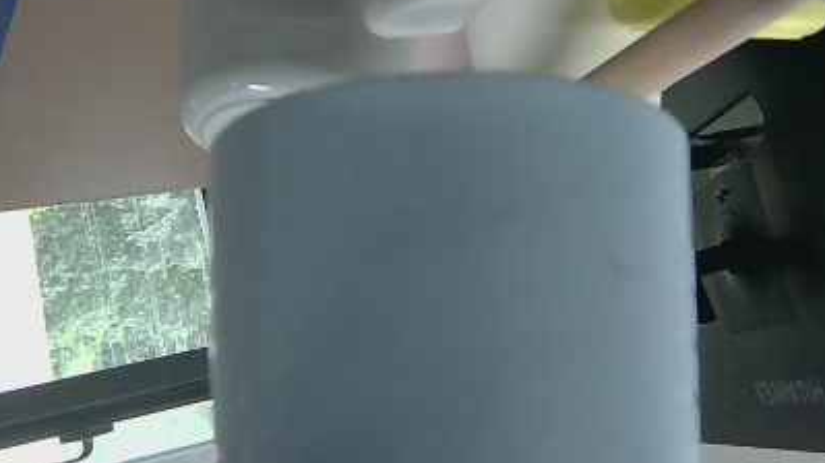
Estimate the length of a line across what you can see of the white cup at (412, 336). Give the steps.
True size ≈ 6.0 cm
Edges: (215, 339), (695, 333)
Apparent size = √((695 − 215)² + (339 − 333)²) = 480 px
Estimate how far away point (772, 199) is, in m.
0.71
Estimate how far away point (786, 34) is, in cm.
24.4
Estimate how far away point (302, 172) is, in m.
0.11
